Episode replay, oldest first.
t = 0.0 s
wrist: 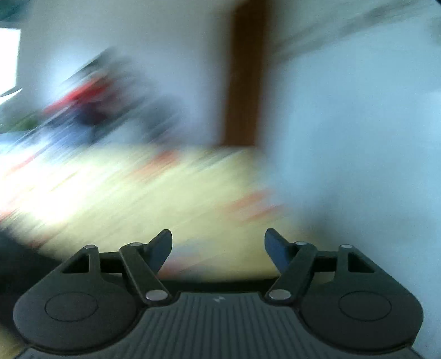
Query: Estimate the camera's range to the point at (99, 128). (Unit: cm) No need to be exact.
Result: 177
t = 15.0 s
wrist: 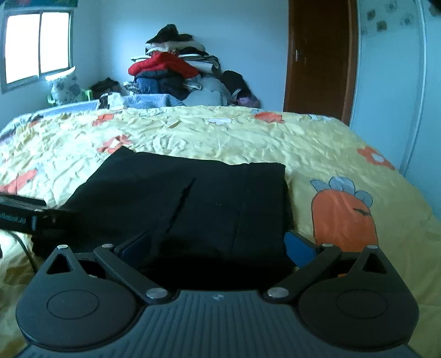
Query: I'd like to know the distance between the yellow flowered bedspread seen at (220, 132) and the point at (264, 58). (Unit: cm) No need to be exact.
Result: 217
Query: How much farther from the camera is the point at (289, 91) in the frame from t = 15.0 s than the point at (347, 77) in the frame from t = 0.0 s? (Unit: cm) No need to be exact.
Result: 165
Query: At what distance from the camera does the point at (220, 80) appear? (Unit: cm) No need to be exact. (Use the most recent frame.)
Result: 217
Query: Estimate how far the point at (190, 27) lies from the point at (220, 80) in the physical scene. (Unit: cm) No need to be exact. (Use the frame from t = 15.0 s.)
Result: 86
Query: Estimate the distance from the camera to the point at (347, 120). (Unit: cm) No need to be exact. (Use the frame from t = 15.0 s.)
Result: 127
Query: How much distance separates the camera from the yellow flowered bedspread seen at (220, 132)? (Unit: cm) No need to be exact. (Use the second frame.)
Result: 48
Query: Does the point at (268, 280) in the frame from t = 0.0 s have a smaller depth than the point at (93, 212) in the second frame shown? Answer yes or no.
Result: No.
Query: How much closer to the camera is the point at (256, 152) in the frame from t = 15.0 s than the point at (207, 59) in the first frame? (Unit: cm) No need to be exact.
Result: 180
